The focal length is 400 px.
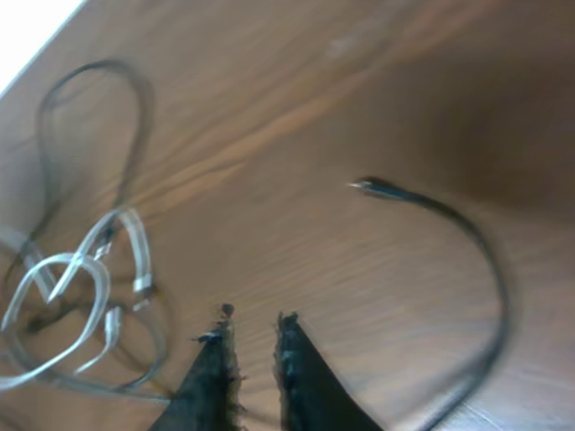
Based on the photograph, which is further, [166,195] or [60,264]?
[60,264]

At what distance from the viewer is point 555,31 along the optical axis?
0.25 meters

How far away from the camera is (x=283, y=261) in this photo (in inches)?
11.96

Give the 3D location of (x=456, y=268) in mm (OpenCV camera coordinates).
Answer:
(99, 31, 250)

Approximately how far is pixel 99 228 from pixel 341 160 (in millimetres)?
269

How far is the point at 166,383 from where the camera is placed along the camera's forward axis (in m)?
0.34

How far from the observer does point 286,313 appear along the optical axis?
29.6 cm

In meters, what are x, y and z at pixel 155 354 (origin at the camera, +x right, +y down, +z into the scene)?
(-0.118, 0.125, 0.347)

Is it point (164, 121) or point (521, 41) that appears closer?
point (521, 41)

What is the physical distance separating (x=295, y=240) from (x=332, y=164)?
0.06 m

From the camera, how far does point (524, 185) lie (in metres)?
0.24

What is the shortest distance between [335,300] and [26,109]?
513 mm

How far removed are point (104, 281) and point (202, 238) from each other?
0.13 metres

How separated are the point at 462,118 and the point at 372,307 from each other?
13.2 cm

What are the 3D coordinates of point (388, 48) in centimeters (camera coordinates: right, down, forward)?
(7.0, -11.8, 29.2)

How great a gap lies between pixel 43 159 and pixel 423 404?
495mm

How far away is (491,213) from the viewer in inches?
9.72

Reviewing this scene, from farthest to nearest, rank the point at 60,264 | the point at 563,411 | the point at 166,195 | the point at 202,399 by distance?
the point at 60,264 → the point at 166,195 → the point at 563,411 → the point at 202,399

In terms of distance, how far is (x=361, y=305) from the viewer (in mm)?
272

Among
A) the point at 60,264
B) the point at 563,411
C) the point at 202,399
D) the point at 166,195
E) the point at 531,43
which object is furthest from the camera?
the point at 60,264

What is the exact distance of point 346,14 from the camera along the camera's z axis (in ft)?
1.02

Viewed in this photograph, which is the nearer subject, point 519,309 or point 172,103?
point 519,309

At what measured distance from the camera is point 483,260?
9.63 inches
